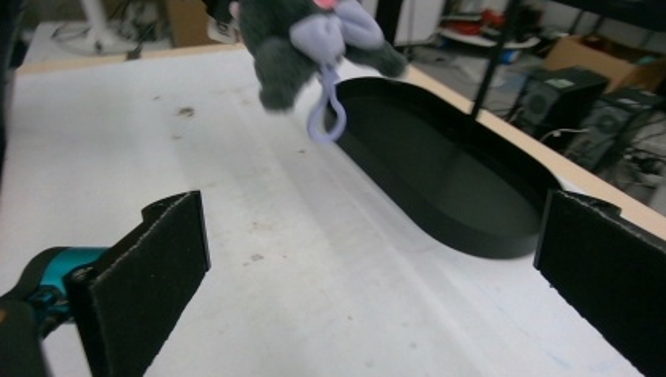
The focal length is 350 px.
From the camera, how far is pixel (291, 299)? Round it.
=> 24 cm
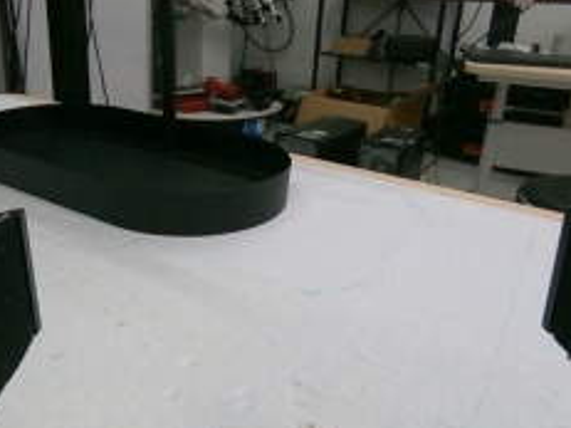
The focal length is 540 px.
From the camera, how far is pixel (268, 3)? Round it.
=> 296 cm
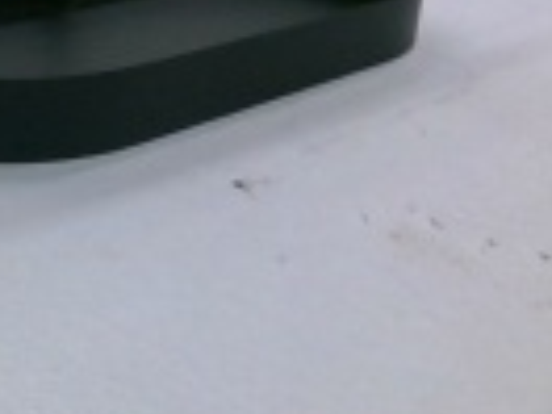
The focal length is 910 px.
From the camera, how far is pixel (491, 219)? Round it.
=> 30 cm
